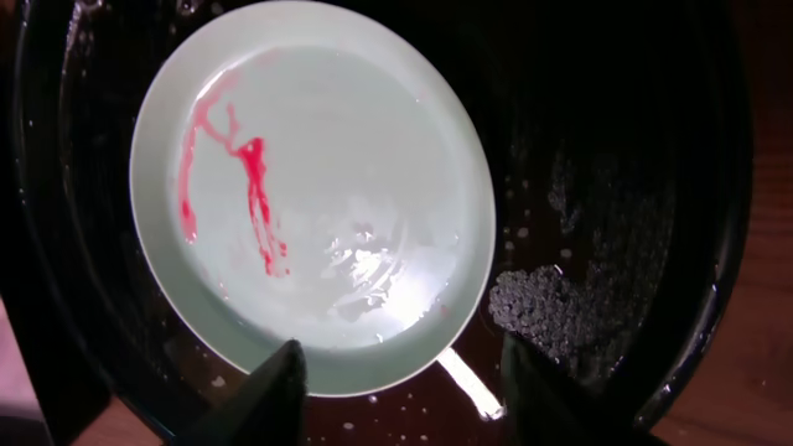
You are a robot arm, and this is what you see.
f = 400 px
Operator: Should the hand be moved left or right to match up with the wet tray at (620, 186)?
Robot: The answer is right.
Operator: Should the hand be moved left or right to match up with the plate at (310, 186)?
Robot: The answer is left.
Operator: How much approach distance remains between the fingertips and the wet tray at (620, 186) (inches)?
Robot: Roughly 3.3 inches.
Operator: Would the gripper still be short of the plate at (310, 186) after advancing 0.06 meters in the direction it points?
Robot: Yep
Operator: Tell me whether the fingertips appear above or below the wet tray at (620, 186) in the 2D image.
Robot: The fingertips appear below the wet tray at (620, 186) in the 2D image.
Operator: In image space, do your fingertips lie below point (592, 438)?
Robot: Nope.
